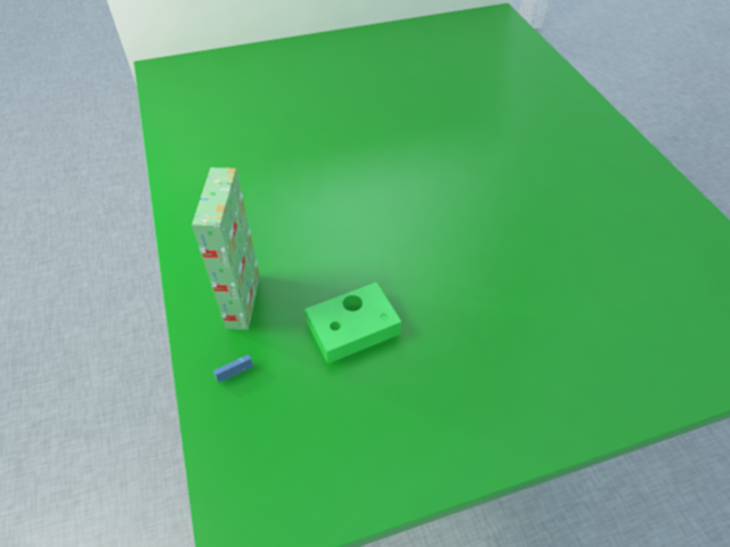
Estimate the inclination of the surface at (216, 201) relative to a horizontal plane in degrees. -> 0 deg
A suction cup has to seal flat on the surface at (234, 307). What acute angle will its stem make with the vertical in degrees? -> 90 deg
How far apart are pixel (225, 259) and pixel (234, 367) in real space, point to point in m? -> 0.15m
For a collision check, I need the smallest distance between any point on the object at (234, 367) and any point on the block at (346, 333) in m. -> 0.09m
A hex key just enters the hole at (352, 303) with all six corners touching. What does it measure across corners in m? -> 0.03m
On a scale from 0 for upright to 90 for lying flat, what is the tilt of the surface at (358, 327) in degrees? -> 90 deg
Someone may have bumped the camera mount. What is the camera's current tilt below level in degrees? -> 51 deg
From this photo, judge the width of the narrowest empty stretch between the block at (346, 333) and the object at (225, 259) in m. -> 0.08m
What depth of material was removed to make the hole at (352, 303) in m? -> 0.03m
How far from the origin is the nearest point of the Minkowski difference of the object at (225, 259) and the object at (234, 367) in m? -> 0.05m
